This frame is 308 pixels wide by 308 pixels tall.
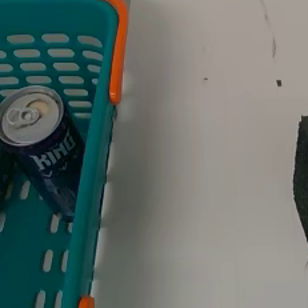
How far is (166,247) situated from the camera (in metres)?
0.356

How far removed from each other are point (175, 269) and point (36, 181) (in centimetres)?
15.9

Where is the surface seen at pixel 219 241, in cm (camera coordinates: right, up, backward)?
(4.3, -5.7, -35.2)

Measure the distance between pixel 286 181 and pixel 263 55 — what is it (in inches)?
4.42

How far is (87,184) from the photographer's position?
32.3 cm

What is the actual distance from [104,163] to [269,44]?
170 millimetres

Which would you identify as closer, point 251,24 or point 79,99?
point 251,24

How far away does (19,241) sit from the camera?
53.0 centimetres

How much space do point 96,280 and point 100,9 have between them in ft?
0.660

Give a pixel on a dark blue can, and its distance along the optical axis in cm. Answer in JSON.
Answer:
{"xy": [52, 161], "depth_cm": 41.5}

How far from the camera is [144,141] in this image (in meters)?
0.395

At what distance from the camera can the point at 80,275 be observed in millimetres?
296

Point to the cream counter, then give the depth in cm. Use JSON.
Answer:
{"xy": [207, 211], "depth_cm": 36.3}

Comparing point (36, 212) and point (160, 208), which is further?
point (36, 212)

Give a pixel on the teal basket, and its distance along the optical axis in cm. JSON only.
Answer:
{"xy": [101, 156], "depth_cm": 35.3}

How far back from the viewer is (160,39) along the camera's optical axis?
17.31 inches

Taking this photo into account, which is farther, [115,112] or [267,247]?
[115,112]

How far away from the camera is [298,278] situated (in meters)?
0.334

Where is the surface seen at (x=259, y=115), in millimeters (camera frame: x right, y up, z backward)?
(80, 30, -391)

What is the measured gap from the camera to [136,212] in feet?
1.213
